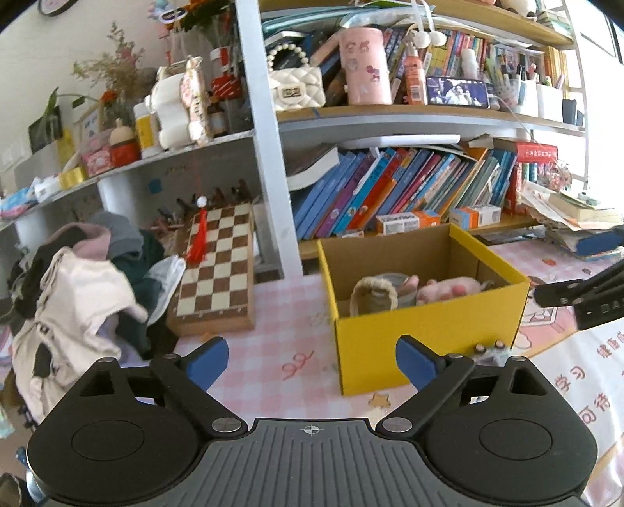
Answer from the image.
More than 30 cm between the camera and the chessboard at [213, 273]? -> yes
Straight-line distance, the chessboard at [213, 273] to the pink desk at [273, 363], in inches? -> About 7.8 in apart.
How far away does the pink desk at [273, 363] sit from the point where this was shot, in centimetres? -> I'd estimate 39.1 cm.
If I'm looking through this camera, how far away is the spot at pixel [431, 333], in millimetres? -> That's 286 mm.
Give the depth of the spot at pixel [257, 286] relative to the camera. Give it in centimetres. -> Depth: 59.1 cm.
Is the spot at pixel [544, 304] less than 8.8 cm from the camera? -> no
